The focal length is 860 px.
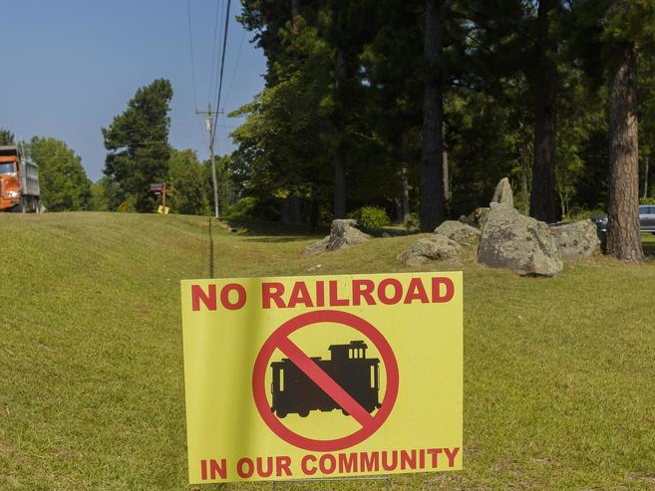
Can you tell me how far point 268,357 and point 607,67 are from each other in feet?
52.9

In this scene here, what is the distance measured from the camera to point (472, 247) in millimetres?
18633

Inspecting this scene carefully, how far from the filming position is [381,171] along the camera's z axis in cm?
3935

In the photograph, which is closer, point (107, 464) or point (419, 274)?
point (419, 274)

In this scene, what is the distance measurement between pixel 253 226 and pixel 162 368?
32725 millimetres

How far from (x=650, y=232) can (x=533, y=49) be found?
2242 centimetres

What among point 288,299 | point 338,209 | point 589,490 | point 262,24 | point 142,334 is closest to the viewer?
point 288,299

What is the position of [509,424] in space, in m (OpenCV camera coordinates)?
(1.60, 1.57, 7.47)

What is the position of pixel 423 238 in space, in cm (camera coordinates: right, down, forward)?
(224, -16, 2003)

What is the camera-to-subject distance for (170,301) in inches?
547

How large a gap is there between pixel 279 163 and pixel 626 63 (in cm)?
2299

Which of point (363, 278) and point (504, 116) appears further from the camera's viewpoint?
point (504, 116)

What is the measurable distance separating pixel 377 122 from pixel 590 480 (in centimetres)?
2453

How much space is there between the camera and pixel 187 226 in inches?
1339

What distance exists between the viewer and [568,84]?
1110 inches

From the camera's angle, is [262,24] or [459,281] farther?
[262,24]

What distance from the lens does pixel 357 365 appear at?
4.13 metres

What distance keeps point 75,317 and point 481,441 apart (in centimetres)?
570

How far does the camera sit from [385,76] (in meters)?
28.3

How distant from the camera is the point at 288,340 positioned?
4.09 metres

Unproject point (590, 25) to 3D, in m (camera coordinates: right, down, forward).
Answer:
(5.43, -4.54, 17.75)

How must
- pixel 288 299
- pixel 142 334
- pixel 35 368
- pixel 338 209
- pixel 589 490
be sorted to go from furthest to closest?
1. pixel 338 209
2. pixel 142 334
3. pixel 35 368
4. pixel 589 490
5. pixel 288 299

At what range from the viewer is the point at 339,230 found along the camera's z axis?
25.4 meters
